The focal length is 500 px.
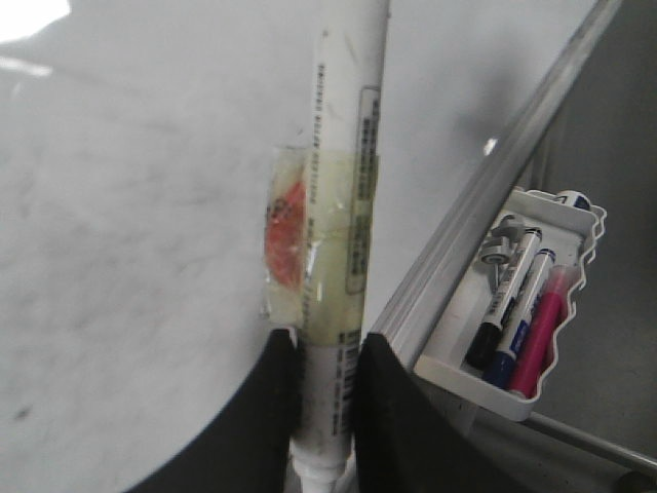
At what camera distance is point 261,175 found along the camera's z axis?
7.06 inches

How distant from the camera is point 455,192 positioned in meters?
0.238

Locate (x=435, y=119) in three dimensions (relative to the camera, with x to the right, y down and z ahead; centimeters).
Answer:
(5.2, -5.2, 24.6)

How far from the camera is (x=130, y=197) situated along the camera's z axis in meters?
0.151

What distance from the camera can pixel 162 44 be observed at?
171 millimetres

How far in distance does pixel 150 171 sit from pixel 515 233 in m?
0.351

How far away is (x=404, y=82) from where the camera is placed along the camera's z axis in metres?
0.241

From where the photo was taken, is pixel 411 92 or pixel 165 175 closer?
pixel 165 175

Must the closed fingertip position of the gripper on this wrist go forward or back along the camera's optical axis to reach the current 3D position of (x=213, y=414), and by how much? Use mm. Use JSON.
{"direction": "forward", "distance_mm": 30}

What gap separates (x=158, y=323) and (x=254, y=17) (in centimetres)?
12.2

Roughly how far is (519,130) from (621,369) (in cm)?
106.9

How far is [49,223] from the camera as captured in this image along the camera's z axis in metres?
0.137

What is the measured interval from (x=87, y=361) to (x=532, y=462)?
1068 millimetres

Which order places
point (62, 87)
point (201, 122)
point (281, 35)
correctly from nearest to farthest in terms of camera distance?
point (62, 87)
point (201, 122)
point (281, 35)

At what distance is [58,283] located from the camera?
134 mm

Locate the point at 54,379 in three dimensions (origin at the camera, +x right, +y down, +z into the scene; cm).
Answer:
(-6.8, 3.8, 12.7)

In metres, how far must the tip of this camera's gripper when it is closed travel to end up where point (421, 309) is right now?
0.088

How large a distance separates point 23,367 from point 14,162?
0.053 metres

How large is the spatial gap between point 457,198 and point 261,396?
0.174 m

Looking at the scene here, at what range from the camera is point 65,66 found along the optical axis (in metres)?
0.151

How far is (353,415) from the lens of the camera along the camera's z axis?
104 mm

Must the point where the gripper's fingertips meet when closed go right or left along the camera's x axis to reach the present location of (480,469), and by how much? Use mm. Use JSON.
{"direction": "right", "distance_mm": 20}

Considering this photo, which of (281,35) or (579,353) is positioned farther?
(579,353)

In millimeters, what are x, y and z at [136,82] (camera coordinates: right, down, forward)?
(-61, -46, 162)

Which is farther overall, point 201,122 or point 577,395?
point 577,395

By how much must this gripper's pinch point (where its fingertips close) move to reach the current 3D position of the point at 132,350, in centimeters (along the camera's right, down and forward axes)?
(-5.3, 0.1, 2.3)

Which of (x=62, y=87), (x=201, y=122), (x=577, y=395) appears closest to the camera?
(x=62, y=87)
